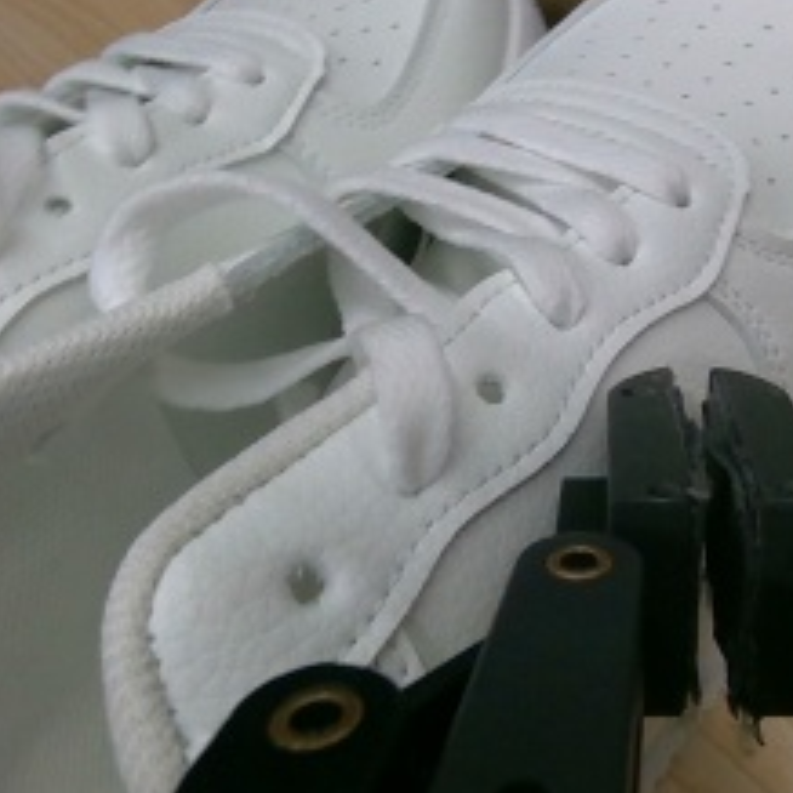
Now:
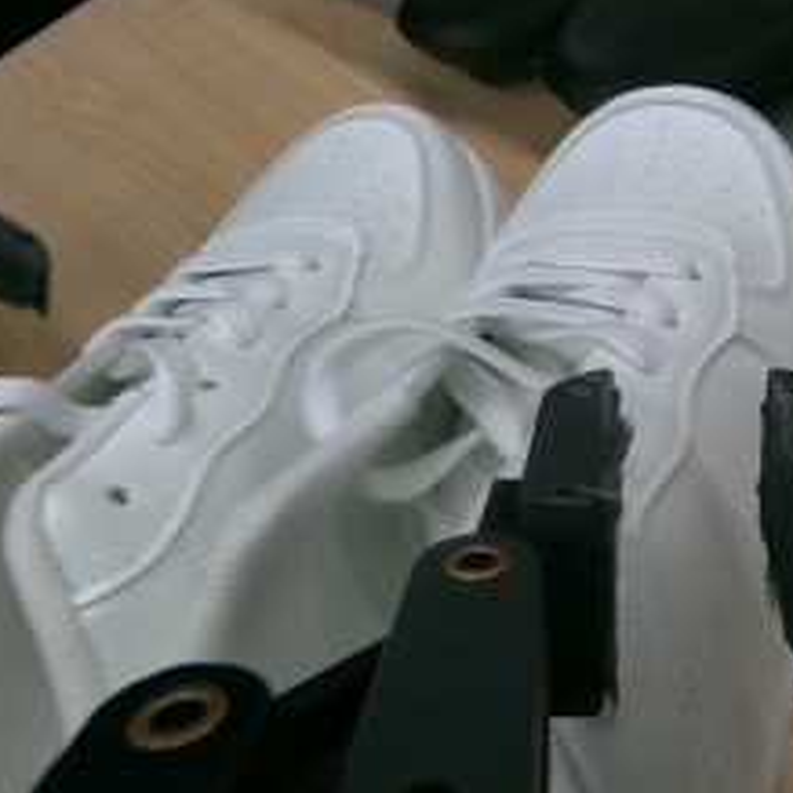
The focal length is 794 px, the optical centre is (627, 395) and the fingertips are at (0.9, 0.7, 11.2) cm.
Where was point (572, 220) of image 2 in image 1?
[565, 88]
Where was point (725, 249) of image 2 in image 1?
[739, 171]
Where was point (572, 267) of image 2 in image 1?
[530, 151]
